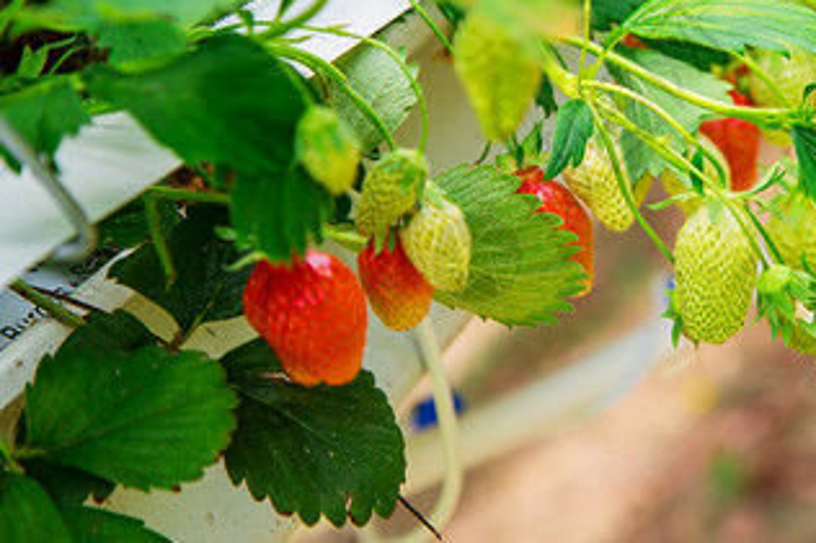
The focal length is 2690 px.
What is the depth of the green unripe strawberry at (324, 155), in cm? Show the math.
Endpoints: (329, 108), (329, 192)
Real size ≈ 2.0 cm
Size in the image = 192 - 108 = 84 px
Depth = focal length · real size / size in the image = 2690 · 2.0 / 84 = 64.0 cm
